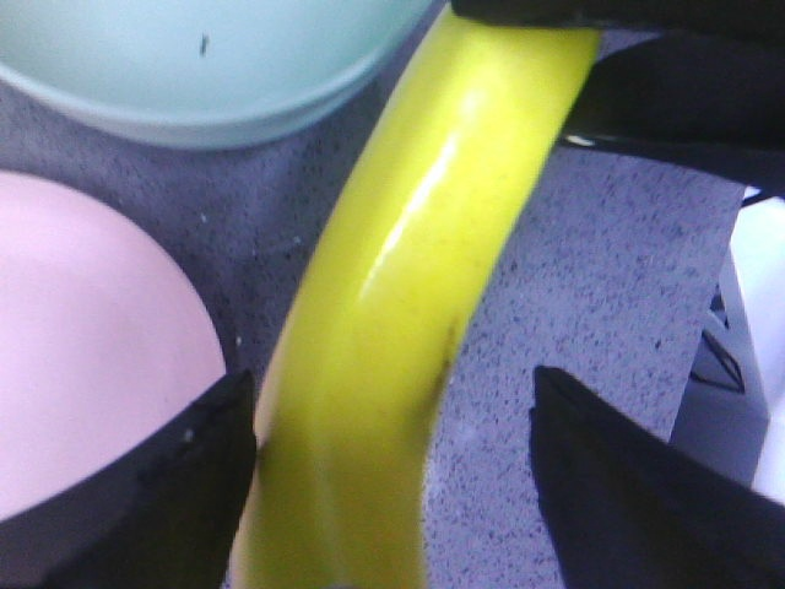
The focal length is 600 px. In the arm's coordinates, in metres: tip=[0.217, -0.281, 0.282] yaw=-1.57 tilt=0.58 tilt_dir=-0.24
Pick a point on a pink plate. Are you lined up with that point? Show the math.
Pink plate: pixel (111, 346)
Spot straight below the gripper: (391, 441)
Error right in the picture ≈ -0.091 m
Error up in the picture ≈ 0.026 m
Picture right, in the arm's axes = (cos(yaw), sin(yaw)) = (cos(-1.57), sin(-1.57)) = (0.001, -1.000)
Picture up, in the arm's axes = (-sin(yaw), cos(yaw)) = (1.000, 0.001)
Move = error right × picture right + error up × picture up = -0.091 × (0.001, -1.000) + 0.026 × (1.000, 0.001) = (0.026, 0.091) m
Goal = tip + move = (0.217, -0.281) + (0.026, 0.091) = (0.243, -0.190) m
Length of the move = √(0.026² + 0.091²) = 0.095 m
Lined up (within 0.02 m)? 0.095 ≥ 0.02, so no
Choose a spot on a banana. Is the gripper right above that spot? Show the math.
Banana: pixel (443, 178)
Spot straight below the gripper: (391, 441)
Error right in the picture ≈ 0.006 m
Error up in the picture ≈ 0.050 m
Picture right, in the arm's axes = (cos(yaw), sin(yaw)) = (cos(-1.57), sin(-1.57)) = (0.001, -1.000)
Picture up, in the arm's axes = (-sin(yaw), cos(yaw)) = (1.000, 0.001)
Move = error right × picture right + error up × picture up = 0.006 × (0.001, -1.000) + 0.050 × (1.000, 0.001) = (0.050, -0.006) m
Goal = tip + move = (0.217, -0.281) + (0.050, -0.006) = (0.267, -0.287) m
Length of the move = √(0.050² + (-0.006)²) = 0.050 m
Lined up (within 0.02 m)? 0.050 ≥ 0.02, so no
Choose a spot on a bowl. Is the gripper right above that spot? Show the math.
Bowl: pixel (198, 74)
Spot straight below the gripper: (391, 441)
Error right in the picture ≈ -0.066 m
Error up in the picture ≈ 0.149 m
Picture right, in the arm's axes = (cos(yaw), sin(yaw)) = (cos(-1.57), sin(-1.57)) = (0.001, -1.000)
Picture up, in the arm's axes = (-sin(yaw), cos(yaw)) = (1.000, 0.001)
Move = error right × picture right + error up × picture up = -0.066 × (0.001, -1.000) + 0.149 × (1.000, 0.001) = (0.149, 0.066) m
Goal = tip + move = (0.217, -0.281) + (0.149, 0.066) = (0.366, -0.215) m
Length of the move = √(0.149² + 0.066²) = 0.163 m
Lined up (within 0.02 m)? 0.163 ≥ 0.02, so no
